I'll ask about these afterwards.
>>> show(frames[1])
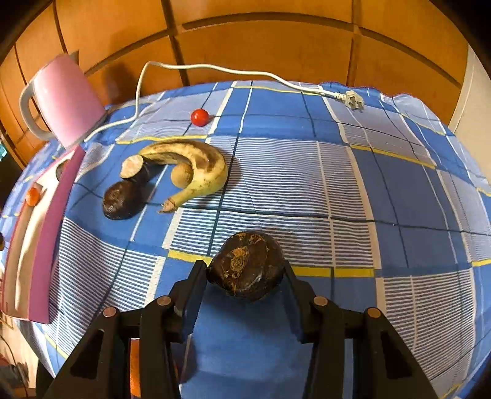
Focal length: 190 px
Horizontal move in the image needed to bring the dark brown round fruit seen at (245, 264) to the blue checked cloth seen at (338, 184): right.
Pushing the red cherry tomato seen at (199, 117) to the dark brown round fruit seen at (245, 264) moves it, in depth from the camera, closer
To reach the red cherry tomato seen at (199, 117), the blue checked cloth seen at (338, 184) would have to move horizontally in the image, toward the left.
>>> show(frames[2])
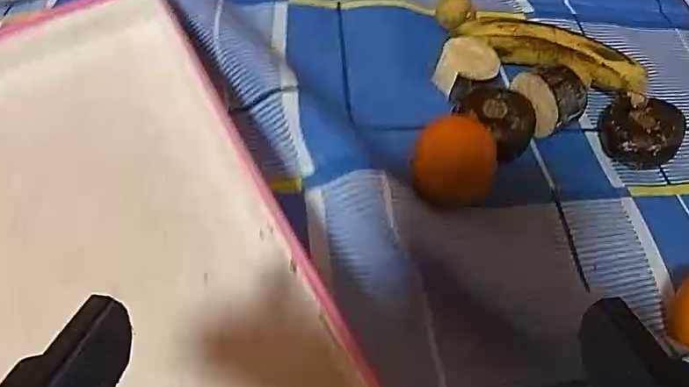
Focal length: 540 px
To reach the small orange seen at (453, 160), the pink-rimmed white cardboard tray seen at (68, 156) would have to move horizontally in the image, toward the right.
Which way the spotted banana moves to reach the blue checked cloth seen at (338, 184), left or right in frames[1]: right.
